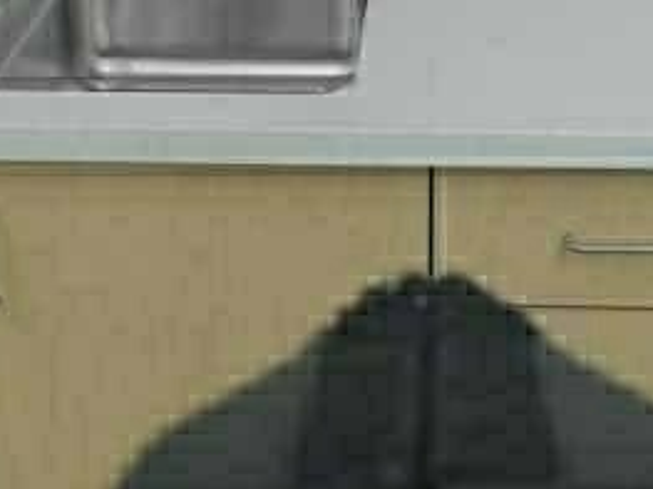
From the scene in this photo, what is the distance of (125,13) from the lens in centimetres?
176.3

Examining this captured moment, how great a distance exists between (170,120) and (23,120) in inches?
4.83

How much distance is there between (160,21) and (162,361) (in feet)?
1.491

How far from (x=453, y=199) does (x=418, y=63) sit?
0.161 m

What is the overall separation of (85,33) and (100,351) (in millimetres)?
438

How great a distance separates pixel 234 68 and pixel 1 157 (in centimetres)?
45.2

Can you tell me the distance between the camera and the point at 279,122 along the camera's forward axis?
1.342m

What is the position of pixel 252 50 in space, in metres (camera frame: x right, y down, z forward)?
(-0.081, -0.211, 1.767)

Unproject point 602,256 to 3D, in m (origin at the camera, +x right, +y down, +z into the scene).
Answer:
(0.238, 0.011, 1.378)

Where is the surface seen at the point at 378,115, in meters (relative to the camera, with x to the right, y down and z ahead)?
(0.044, -0.108, 1.349)

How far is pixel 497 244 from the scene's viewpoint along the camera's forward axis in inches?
54.33

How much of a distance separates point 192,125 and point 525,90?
11.36 inches

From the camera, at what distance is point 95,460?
1.531m

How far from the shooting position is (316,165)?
1.349m

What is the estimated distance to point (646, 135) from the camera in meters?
1.301

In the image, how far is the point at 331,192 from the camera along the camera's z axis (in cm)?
137.2

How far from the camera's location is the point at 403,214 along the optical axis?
4.512ft

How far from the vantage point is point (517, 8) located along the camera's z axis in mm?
1586
